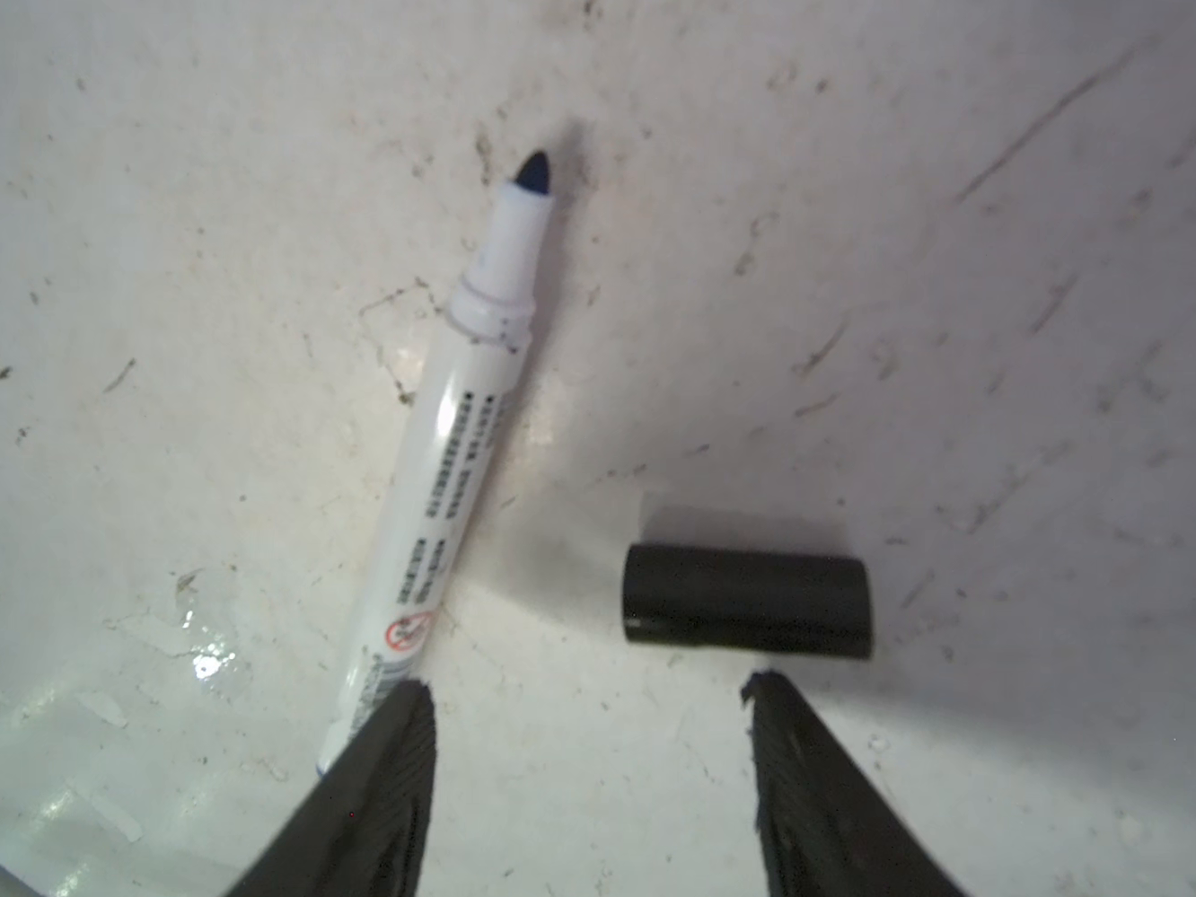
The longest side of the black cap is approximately 4 centimetres.
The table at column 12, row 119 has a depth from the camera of 11 centimetres.
